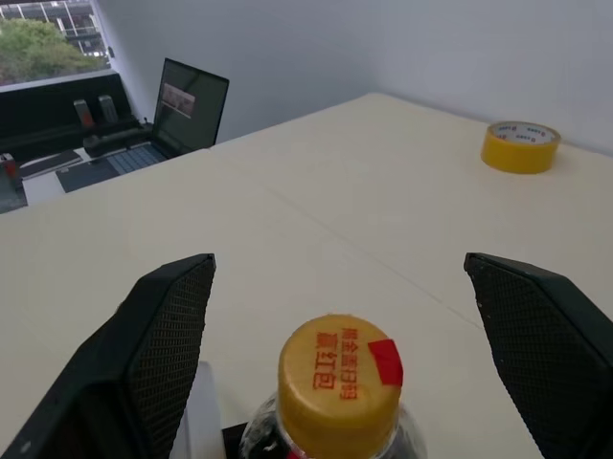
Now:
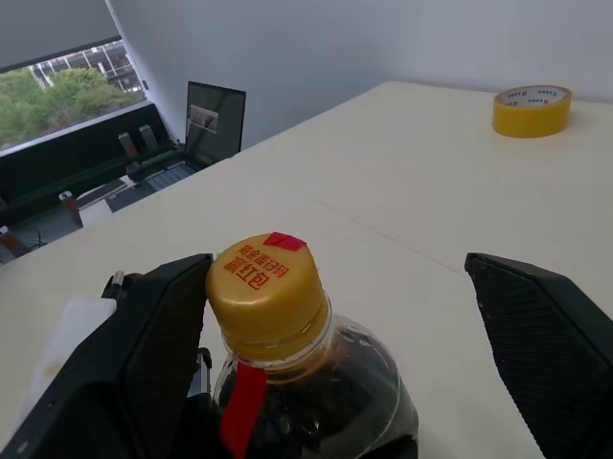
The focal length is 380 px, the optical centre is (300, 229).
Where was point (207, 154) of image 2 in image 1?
[176, 139]
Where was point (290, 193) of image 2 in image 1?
[273, 198]
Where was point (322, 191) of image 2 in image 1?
[308, 201]
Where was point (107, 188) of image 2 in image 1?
[59, 160]
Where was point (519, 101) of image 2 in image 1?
[508, 135]
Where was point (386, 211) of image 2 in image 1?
[377, 233]
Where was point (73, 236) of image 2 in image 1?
[16, 215]
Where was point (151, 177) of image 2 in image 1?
[111, 154]
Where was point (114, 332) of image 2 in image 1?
on the gripper
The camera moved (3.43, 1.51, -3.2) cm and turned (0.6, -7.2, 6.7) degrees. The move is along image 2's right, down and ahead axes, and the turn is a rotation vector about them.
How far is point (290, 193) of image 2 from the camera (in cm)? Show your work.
Same point in image 1: (273, 198)
Lens distortion: small
With the camera's turn undone = (273, 198) rotated by (-0.6, 7.2, -6.7) degrees = (318, 203)
Parallax in x = 318 - 290 = 28 px
Pixels from centre = 318 - 300 = 18 px
Depth = (focal length * move right - pixels from centre * move ahead) / parallax = (380 * 3.43 - 18 * (-3.2)) / 28 = (1303.4 - (-57.6)) / 28 = 1361 / 28 = 48.6 cm
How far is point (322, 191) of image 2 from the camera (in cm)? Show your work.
Same point in image 1: (308, 201)
Lens distortion: small
With the camera's turn undone = (308, 201) rotated by (-0.6, 7.2, -6.7) degrees = (353, 201)
Parallax in x = 353 - 322 = 31 px
Pixels from centre = 353 - 300 = 53 px
Depth = (focal length * move right - pixels from centre * move ahead) / parallax = (380 * 3.43 - 53 * (-3.2)) / 31 = (1303.4 - (-169.6)) / 31 = 1473 / 31 = 47.5 cm
